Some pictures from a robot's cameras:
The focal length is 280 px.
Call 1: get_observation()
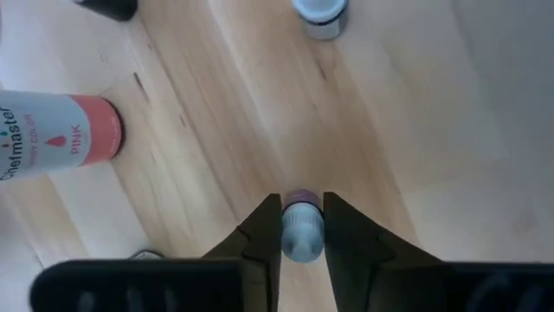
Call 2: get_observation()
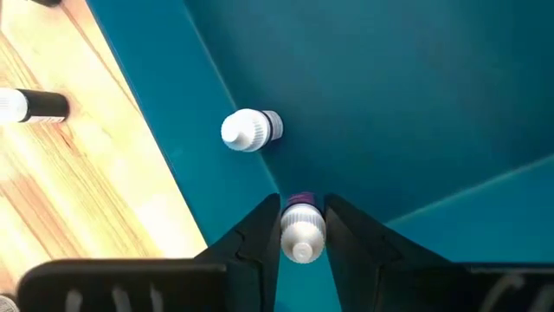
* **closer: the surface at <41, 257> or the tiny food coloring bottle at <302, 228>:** The tiny food coloring bottle at <302, 228>
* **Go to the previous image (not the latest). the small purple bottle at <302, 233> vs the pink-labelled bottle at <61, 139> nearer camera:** The small purple bottle
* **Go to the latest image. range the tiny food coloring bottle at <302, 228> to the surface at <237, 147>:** 39 mm
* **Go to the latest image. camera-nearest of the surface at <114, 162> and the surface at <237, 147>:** The surface at <237, 147>
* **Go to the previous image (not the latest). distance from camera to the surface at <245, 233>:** 72 mm
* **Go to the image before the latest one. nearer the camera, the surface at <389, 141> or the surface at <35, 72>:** The surface at <389, 141>
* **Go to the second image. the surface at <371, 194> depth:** 144 mm
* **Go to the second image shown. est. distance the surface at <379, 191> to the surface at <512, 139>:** 64 mm
